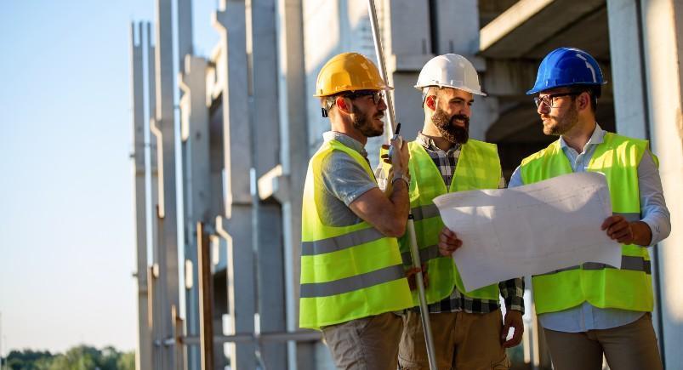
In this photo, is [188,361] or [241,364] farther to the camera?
[188,361]

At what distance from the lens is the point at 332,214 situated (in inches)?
297

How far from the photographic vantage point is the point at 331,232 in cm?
753

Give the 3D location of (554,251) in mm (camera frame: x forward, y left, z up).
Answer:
(7561, -918, -285)

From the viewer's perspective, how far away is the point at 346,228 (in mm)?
7525

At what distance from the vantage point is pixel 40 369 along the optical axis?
4426 cm

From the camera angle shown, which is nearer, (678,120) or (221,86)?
(678,120)

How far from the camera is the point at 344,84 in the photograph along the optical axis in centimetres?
794

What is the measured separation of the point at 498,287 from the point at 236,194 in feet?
68.0

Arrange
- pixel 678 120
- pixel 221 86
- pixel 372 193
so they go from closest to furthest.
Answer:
pixel 372 193 → pixel 678 120 → pixel 221 86

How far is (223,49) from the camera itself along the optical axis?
30886 millimetres

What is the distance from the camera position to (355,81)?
7.97 metres

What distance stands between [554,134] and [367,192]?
1.21 metres

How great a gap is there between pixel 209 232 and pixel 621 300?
3200 cm

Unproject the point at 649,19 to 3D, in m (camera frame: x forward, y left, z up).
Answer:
(12.17, -2.13, 1.15)

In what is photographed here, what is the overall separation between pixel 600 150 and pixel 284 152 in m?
18.0

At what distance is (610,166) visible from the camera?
7.70m

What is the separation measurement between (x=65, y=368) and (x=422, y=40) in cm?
3589

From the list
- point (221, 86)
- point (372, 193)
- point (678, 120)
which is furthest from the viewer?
point (221, 86)

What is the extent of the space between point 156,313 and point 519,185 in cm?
3033

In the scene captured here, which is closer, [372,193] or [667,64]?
[372,193]

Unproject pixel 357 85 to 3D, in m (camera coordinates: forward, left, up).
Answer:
(7.94, -0.07, 0.45)

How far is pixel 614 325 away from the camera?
7465 millimetres
